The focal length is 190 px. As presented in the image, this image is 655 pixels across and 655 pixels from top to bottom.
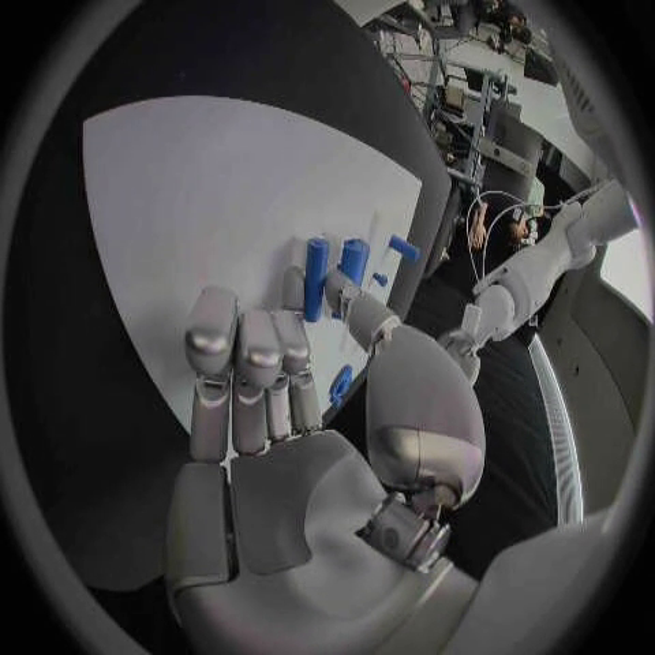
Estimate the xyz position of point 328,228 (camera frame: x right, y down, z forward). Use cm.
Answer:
(0.5, -6.8, 15.0)

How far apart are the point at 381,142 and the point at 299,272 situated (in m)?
0.146

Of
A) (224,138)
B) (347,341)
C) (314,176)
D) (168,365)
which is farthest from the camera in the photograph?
(347,341)

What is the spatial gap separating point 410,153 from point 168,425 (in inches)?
14.62

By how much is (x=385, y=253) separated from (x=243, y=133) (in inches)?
9.21

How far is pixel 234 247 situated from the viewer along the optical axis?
0.318 feet

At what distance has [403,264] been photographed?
382 millimetres

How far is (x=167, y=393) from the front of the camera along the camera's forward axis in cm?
9.5

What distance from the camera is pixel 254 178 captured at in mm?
86

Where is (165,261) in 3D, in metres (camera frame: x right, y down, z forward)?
(-0.078, -0.026, 0.069)

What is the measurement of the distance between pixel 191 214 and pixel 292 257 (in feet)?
0.255

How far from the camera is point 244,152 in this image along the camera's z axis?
0.075 metres

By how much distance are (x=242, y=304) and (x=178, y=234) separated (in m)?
0.058

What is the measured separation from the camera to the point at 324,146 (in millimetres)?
107

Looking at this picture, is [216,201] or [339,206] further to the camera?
[339,206]

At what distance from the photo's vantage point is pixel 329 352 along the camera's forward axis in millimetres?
268

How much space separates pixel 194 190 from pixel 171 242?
0.076 ft

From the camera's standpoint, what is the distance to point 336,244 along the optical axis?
0.167m

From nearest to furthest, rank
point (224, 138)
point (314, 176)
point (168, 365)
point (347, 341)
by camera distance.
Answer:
point (224, 138), point (168, 365), point (314, 176), point (347, 341)

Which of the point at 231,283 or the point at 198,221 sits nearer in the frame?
the point at 198,221

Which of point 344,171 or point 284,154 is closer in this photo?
point 284,154

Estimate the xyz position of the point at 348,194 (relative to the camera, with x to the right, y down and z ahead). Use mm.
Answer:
(23, -96, 148)

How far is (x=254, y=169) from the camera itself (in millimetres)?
84
